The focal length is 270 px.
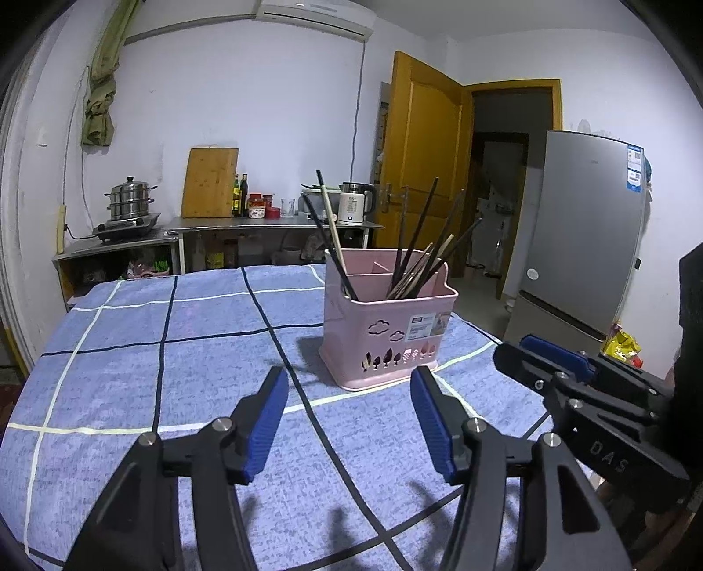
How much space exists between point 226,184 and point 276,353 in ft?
4.671

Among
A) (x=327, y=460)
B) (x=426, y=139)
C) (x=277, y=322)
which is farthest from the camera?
(x=426, y=139)

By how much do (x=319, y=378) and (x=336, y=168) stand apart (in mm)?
1740

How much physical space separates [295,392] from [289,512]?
141 mm

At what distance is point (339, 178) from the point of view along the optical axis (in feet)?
5.775

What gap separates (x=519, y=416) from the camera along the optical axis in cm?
26.3

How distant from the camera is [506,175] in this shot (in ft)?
9.324

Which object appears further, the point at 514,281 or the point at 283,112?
the point at 514,281

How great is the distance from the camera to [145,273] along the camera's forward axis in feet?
3.310

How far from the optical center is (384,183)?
5.055 feet

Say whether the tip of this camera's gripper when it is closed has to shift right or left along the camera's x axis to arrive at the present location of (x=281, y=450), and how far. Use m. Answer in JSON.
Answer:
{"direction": "left", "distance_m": 0.058}

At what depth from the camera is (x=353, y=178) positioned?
180.7 centimetres

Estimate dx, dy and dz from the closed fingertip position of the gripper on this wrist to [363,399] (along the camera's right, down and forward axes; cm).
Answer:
(1.8, 7.2, 15.4)

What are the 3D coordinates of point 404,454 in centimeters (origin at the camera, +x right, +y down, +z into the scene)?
(5.3, 14.0, 21.7)

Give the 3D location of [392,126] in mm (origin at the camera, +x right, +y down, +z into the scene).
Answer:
(275, -1074, 1389)

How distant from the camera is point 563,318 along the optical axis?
0.861 m

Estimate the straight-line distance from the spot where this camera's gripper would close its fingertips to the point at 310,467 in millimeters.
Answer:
129

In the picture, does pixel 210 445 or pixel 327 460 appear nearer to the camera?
pixel 210 445

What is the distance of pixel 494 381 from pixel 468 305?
7.959 ft

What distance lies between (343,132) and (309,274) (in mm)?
1488

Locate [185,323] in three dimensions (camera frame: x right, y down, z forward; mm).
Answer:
(-257, 34, 375)

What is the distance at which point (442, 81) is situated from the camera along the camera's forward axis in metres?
1.368

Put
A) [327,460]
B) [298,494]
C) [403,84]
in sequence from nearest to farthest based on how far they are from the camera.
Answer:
1. [298,494]
2. [327,460]
3. [403,84]

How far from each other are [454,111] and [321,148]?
1044 millimetres

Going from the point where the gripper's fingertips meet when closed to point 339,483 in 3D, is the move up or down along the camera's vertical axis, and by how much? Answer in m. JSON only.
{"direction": "down", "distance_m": 0.114}

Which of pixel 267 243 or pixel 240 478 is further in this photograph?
pixel 267 243

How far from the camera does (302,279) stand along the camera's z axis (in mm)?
608
